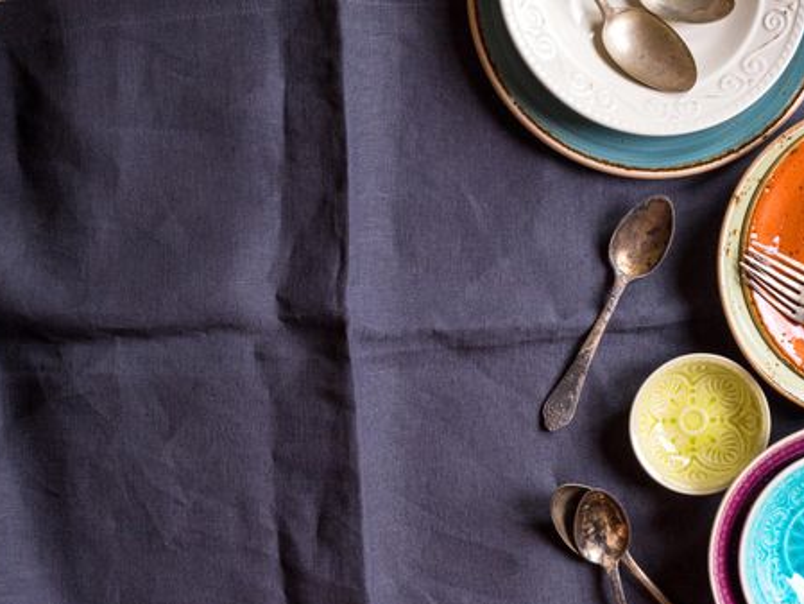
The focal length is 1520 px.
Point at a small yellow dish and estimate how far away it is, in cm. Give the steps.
Location: (699, 423)
Edges: (652, 477), (744, 370)
Size in the image = sqrt((744 - 652)^2 + (477 - 370)^2) = 141 px
Physical size: about 8.3 cm
Distance from the camera = focal length * physical size / size in the image = 1520 * 8.3 / 141 = 89.5 cm
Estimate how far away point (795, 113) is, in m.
0.921
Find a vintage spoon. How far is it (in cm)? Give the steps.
Location: (627, 266)
Edges: (548, 429), (663, 196)
Size in the image = sqrt((663 - 548)^2 + (429 - 196)^2) = 260 px
Physical size: about 15.5 cm
Distance from the camera = focal length * physical size / size in the image = 1520 * 15.5 / 260 = 90.6 cm
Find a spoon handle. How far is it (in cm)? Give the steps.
Location: (579, 368)
Edges: (548, 429), (622, 278)
Size in the image = sqrt((622 - 548)^2 + (429 - 278)^2) = 168 px
Physical size: about 9.9 cm
Distance from the camera = focal length * physical size / size in the image = 1520 * 9.9 / 168 = 89.6 cm
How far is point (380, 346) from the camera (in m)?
0.911
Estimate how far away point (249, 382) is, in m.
0.908
